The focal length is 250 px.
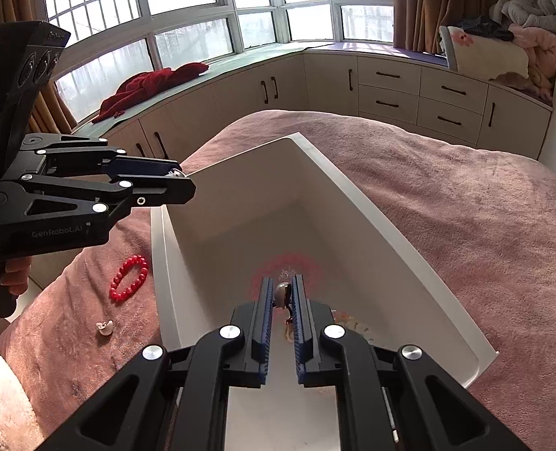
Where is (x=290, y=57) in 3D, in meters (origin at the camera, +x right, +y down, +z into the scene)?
(0.066, -0.953, 1.192)

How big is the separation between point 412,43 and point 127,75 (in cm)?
180.4

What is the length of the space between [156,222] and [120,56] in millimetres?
1520

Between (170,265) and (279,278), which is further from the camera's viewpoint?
(279,278)

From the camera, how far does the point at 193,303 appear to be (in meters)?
0.216

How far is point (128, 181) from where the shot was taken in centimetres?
12.0

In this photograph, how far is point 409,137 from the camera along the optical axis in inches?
15.11

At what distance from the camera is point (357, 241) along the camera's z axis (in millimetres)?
207

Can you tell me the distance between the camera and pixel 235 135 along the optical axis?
50.3 centimetres

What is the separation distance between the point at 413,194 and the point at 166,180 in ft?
0.980

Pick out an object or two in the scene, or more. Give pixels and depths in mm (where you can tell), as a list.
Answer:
- pink blanket (467,201): 262 mm
- small white trinket (103,328): 253 mm
- red bead bracelet (129,277)

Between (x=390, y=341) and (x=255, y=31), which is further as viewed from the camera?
(x=255, y=31)

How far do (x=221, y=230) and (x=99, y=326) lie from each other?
22.7cm

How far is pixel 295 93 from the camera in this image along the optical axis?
135.4 cm

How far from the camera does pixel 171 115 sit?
2.798 feet

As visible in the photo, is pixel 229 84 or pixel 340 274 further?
pixel 229 84

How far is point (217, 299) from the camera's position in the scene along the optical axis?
0.268 meters

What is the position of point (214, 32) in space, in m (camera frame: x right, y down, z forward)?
(-0.478, -1.409, 1.387)
